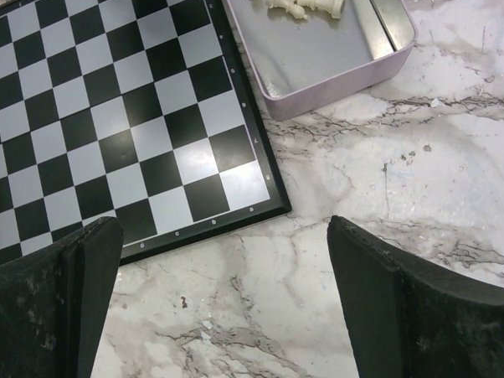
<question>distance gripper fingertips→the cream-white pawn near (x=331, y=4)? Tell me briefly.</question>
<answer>The cream-white pawn near (x=331, y=4) is 234 mm away.</answer>
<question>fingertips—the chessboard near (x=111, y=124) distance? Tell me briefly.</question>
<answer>Roughly 209 mm.</answer>
